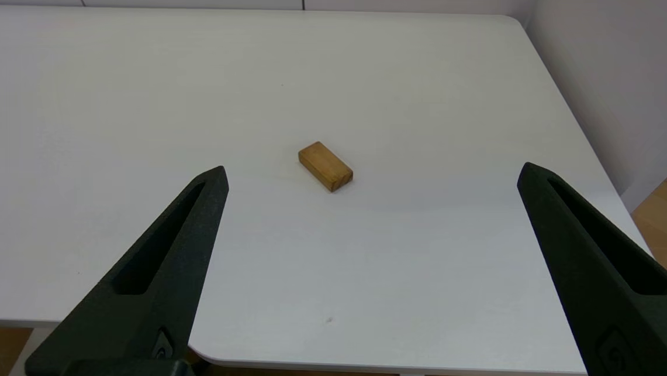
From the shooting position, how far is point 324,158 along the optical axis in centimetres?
40.0

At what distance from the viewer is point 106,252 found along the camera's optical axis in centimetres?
34.3

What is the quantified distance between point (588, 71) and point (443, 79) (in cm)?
18.4

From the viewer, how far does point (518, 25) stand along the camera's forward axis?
0.649 meters

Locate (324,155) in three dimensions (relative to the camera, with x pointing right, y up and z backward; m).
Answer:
(-0.010, 0.034, -0.403)

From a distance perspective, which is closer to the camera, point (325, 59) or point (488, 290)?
point (488, 290)

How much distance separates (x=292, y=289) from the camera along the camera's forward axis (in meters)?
0.320

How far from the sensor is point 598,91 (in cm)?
47.2

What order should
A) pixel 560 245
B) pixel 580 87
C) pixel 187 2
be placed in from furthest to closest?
pixel 187 2 > pixel 580 87 > pixel 560 245

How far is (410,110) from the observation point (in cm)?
48.8

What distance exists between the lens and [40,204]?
38.4cm

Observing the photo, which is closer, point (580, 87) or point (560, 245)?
point (560, 245)

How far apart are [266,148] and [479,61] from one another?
35.7cm

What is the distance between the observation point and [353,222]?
0.368m

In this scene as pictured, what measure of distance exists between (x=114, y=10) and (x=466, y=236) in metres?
0.719

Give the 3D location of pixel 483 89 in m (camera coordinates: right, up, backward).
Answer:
(0.208, 0.136, -0.521)

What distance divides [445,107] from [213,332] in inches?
14.99

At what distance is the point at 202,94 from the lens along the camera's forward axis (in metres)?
0.512

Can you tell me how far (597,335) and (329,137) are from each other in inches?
15.27

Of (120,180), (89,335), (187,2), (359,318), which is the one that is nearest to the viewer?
(89,335)

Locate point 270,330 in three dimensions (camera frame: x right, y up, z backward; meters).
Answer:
(-0.049, -0.113, -0.295)

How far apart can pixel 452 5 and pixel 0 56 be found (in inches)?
28.79

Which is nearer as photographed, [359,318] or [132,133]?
[359,318]
